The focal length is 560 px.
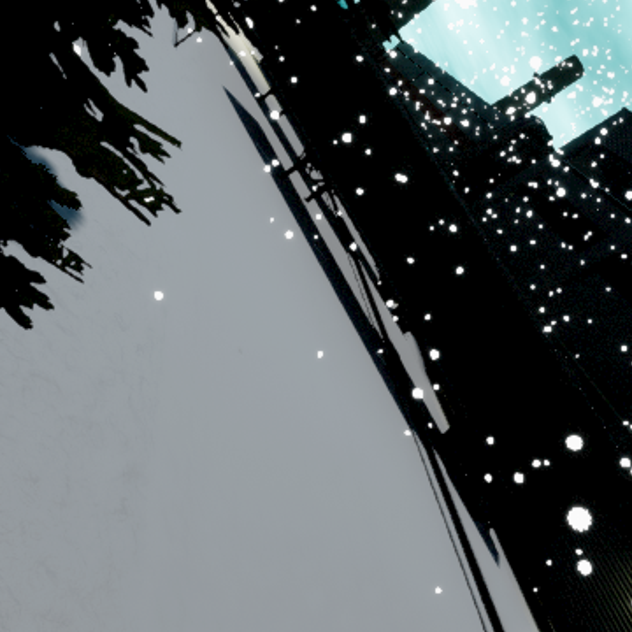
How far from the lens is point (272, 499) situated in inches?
235

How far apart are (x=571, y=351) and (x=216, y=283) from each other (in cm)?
1743

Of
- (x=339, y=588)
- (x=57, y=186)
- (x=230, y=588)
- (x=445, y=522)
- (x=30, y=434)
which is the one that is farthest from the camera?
(x=445, y=522)

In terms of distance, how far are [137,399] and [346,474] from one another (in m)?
4.39

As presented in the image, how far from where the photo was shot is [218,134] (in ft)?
43.2

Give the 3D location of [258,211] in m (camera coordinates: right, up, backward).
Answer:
(-1.24, 2.32, -12.54)

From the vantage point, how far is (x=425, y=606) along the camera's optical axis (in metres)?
8.23

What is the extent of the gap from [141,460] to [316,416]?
4397 millimetres

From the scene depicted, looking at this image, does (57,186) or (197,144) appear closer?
(57,186)

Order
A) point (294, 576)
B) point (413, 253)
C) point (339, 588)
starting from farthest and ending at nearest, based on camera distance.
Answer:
point (413, 253)
point (339, 588)
point (294, 576)

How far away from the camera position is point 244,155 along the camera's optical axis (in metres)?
14.5

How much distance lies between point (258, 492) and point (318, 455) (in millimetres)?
2072

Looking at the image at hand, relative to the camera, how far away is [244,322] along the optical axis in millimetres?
8091

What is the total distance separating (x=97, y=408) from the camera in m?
4.21

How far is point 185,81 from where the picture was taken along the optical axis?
41.5 feet

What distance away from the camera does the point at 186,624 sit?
12.9 feet

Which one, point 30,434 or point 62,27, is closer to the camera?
point 30,434

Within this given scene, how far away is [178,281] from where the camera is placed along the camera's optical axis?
686 centimetres

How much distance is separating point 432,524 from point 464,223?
7.48 meters

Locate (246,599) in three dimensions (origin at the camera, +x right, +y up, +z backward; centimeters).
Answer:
(-56, -231, -464)

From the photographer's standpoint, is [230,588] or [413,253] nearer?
[230,588]

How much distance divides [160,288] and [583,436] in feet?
35.8

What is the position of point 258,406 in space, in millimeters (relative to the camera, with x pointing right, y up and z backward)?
(-681, -1100, -6925)
